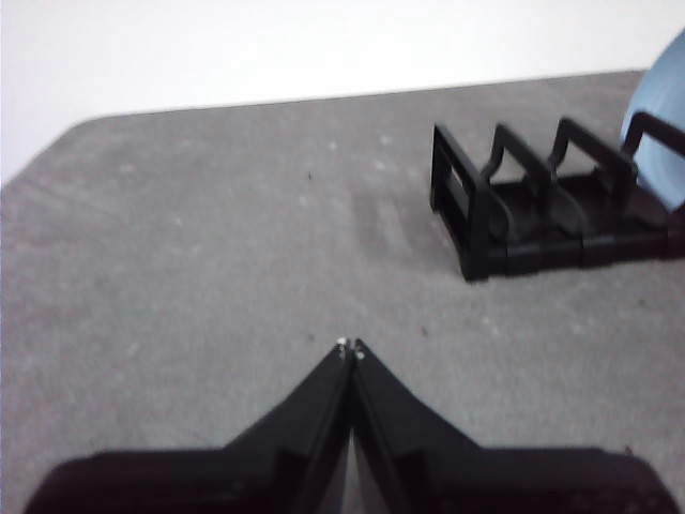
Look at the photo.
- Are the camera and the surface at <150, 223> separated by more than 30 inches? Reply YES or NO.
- NO
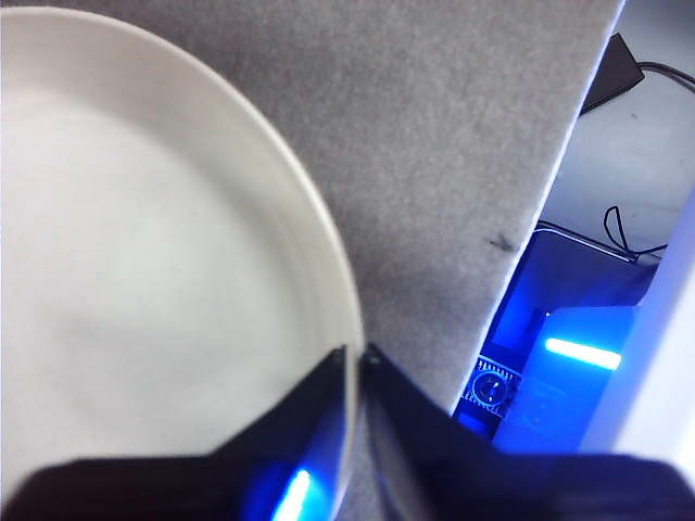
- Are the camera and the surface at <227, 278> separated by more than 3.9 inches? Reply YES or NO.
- YES
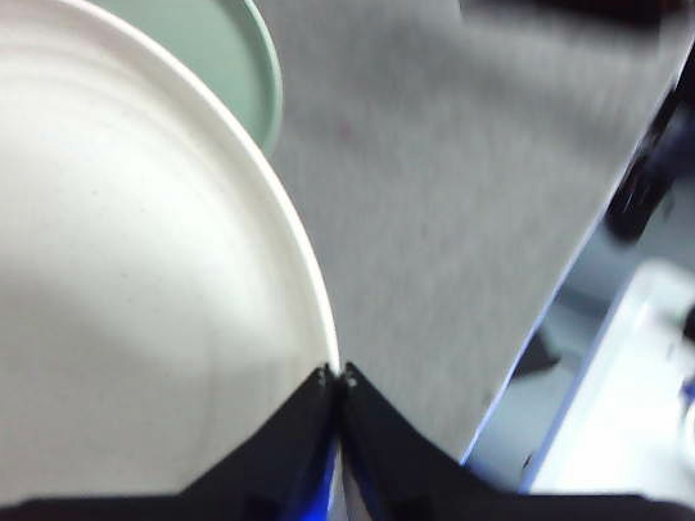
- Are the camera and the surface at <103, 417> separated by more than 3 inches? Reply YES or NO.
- YES
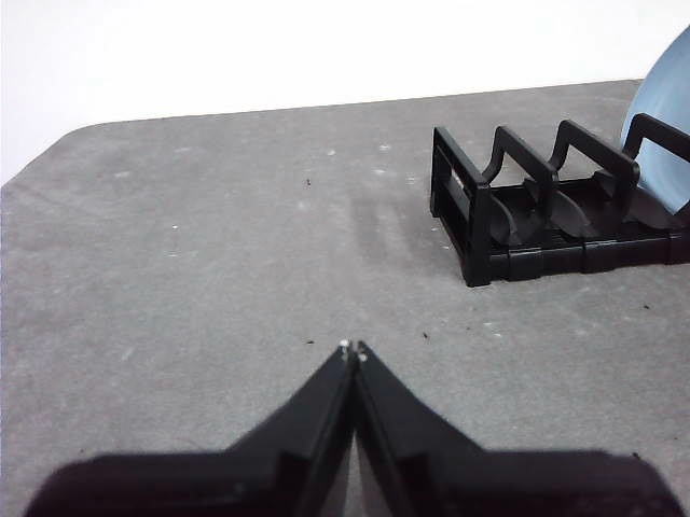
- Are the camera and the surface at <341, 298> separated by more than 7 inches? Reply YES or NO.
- YES
